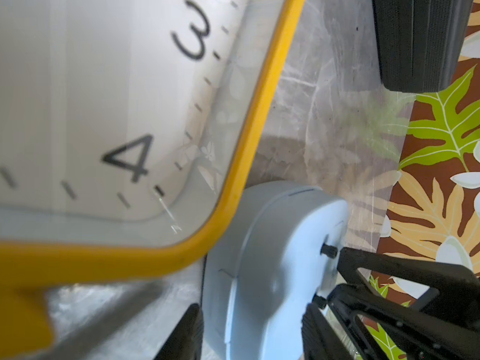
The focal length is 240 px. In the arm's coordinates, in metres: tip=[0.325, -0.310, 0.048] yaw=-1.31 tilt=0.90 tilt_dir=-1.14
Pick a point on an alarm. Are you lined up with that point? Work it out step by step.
Alarm: at (266, 268)
Going straight down, the gripper lands at: (240, 311)
Error right in the image ≈ 0.009 m
Error up in the image ≈ 0.018 m
Image right, in the arm's axes = (cos(yaw), sin(yaw)) = (cos(-1.31), sin(-1.31)) = (0.258, -0.966)
Image up, in the arm's axes = (-sin(yaw), cos(yaw)) = (0.966, 0.258)
Move = error right * image right + error up * image up = 0.009 * (0.258, -0.966) + 0.018 * (0.966, 0.258) = (0.020, -0.004) m
Goal = tip + move = (0.325, -0.310) + (0.020, -0.004) = (0.345, -0.314) m
Distance to move = sqrt(0.020^2 + (-0.004)^2) = 0.02040 m
Lined up (within 0.02 m)? 0.02040 >= 0.02, so no
